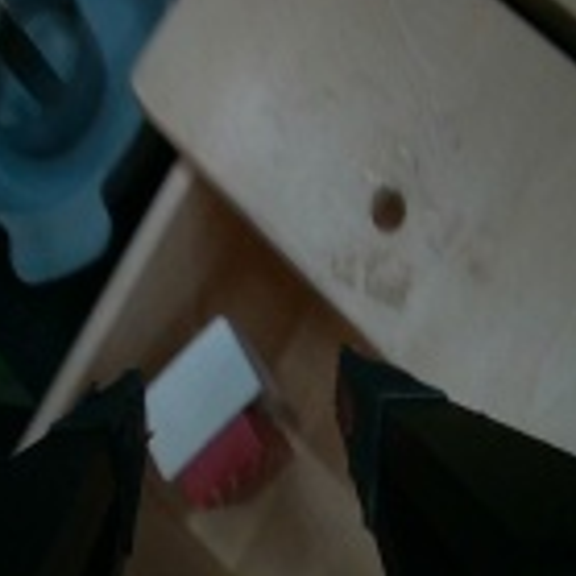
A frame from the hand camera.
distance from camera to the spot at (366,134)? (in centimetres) Looks like 17.1 centimetres.
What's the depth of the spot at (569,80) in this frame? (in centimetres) Around 17.0 centimetres.
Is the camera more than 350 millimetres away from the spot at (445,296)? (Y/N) N.
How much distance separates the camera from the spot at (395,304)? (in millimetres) 165 millimetres from the camera.
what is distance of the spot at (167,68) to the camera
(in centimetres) Its depth is about 17.9 centimetres.
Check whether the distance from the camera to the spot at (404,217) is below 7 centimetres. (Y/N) N.
